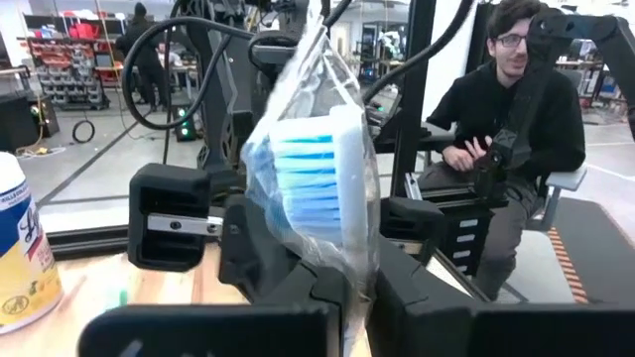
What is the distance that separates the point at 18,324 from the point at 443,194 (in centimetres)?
87.1

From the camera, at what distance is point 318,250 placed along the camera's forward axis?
0.268 feet

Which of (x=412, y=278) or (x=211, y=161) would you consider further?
(x=211, y=161)

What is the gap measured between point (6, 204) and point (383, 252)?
20.56 inches

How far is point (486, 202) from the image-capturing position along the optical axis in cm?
84.6

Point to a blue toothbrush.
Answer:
[308,169]

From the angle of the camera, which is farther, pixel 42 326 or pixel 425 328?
pixel 42 326

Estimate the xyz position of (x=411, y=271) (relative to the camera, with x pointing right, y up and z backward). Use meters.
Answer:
(0.020, -0.020, -0.072)

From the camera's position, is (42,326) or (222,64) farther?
(42,326)

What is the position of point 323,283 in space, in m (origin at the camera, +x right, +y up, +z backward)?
(0.001, -0.021, -0.067)

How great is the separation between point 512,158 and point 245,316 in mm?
877

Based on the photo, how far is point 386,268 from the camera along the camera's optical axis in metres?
0.075

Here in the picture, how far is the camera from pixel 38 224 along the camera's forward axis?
0.452 metres

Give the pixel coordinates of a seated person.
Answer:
(474, 111)

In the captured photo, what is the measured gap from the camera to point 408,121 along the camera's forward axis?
2.197 ft

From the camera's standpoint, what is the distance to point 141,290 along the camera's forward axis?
0.531 meters

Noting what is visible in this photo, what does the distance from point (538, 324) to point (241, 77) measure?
364 millimetres

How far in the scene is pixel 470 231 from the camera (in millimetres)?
867

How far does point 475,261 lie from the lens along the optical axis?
0.899 meters
